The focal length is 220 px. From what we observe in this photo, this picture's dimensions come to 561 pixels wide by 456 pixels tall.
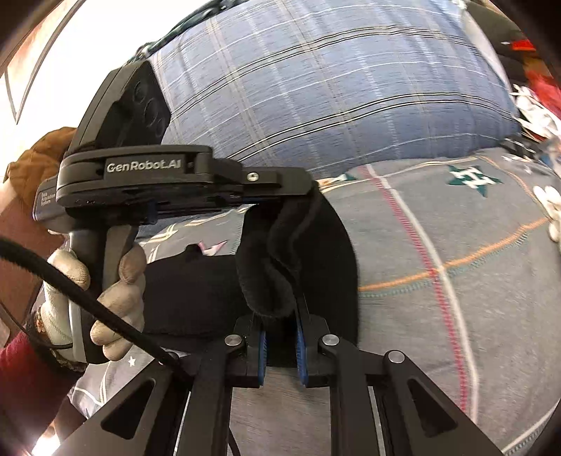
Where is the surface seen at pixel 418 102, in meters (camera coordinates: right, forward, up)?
(0.255, 0.267, 0.251)

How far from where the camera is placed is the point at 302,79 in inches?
11.81

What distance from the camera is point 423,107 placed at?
0.882 ft

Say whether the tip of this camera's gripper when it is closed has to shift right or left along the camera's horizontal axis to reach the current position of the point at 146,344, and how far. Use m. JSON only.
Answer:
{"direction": "left", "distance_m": 0.042}

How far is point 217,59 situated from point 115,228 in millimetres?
397

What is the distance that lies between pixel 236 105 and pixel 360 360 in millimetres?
417

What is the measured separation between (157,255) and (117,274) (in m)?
0.337

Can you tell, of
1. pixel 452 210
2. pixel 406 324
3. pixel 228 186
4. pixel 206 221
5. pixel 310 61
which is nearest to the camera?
pixel 228 186

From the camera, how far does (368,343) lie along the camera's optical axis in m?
0.149

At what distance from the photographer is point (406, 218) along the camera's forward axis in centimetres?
22.0

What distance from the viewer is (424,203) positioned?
22.4 centimetres

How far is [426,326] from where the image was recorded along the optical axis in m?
0.135

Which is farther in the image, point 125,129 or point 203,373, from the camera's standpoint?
point 125,129

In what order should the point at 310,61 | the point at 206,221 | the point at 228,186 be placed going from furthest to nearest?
the point at 206,221 → the point at 310,61 → the point at 228,186

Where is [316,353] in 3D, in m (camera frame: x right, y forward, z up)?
(0.015, 0.075, -0.043)

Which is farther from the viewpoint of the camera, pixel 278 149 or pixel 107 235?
pixel 278 149

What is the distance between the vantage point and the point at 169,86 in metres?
0.332

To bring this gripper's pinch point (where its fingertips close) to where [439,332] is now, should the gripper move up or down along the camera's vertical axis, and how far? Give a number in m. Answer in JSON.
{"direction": "down", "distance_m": 0.037}

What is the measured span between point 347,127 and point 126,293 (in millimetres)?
385

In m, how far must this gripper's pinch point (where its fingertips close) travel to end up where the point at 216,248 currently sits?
0.221

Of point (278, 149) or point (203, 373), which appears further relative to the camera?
point (278, 149)

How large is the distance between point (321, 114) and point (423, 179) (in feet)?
0.658

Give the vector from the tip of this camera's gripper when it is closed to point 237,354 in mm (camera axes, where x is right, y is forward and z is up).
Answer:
(-17, -54, -8)

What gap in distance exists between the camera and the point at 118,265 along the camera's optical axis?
0.107 m

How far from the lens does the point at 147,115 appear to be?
0.408ft

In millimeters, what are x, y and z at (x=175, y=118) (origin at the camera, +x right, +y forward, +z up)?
(-213, 364, 258)

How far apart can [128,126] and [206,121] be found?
0.303m
